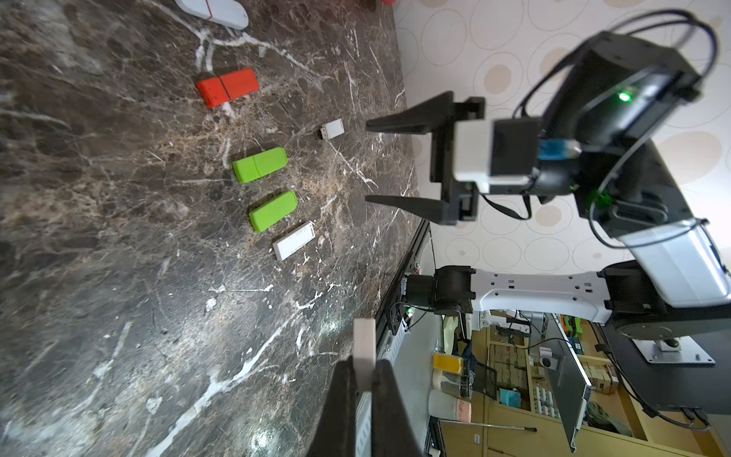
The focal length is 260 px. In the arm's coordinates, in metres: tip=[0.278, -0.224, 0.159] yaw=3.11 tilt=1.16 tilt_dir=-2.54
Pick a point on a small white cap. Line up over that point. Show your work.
Small white cap: at (364, 340)
Where the gripper would land: (159, 324)
Error right in the image ≈ -0.004 m
Error up in the image ≈ 0.013 m (measured parallel to the ground, though from here the point appears below the landing spot)
Image right, in the arm's axes = (cos(yaw), sin(yaw)) = (cos(3.11), sin(3.11)) = (-1.000, 0.032)
Image up, in the arm's axes = (-sin(yaw), cos(yaw)) = (-0.032, -1.000)
Move = error right · image right + error up · image up = -0.004 · (-1.000, 0.032) + 0.013 · (-0.032, -1.000) = (0.004, -0.013) m
Goal = tip + move = (0.278, -0.224) + (0.004, -0.013) = (0.282, -0.237) m
Length of the move = √(0.004² + (-0.013)²) = 0.014 m
Lined up before moving (within 0.02 m)? 0.014 < 0.02, so yes
